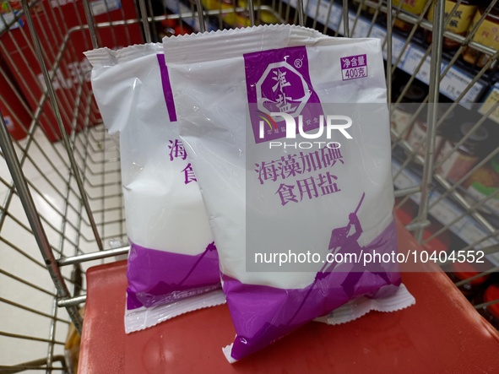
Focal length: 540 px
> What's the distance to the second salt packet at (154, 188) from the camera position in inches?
14.0 in.
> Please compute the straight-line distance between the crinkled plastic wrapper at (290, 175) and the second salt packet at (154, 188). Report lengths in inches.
3.5 in.
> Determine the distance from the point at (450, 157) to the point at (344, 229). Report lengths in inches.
9.1 in.
